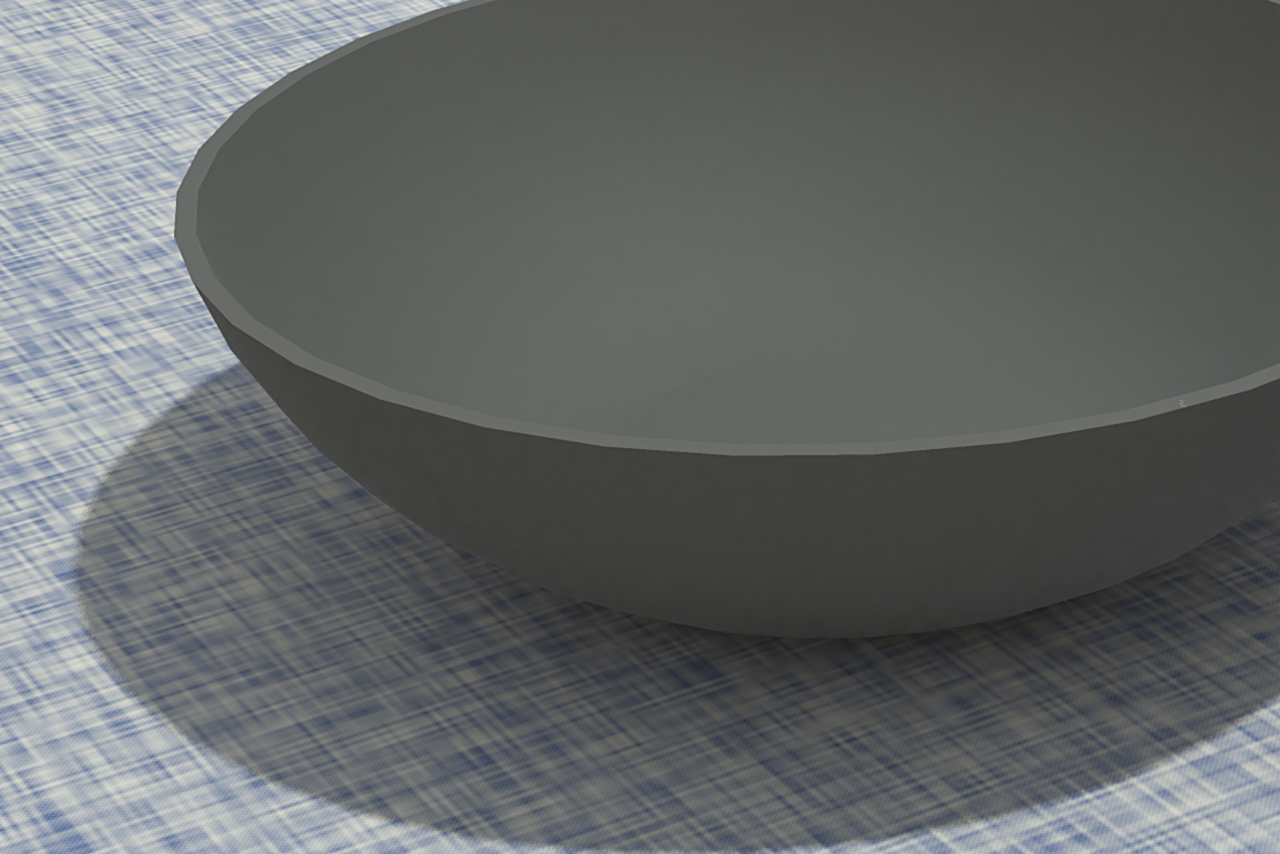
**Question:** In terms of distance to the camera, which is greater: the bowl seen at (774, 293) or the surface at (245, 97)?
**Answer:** The surface at (245, 97).

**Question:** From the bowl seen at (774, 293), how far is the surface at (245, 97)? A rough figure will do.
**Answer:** 15 centimetres.

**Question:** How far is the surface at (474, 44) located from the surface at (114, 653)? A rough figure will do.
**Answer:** 13 centimetres.

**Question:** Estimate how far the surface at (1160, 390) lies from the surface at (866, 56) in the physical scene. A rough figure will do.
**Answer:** 8 centimetres.

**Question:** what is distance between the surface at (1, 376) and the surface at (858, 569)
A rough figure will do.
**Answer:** 19 centimetres.

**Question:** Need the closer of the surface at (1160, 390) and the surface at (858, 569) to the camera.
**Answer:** The surface at (858, 569).

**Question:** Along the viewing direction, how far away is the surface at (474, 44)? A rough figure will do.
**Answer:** 57 centimetres.

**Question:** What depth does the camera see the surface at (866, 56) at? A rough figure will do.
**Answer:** 59 centimetres.

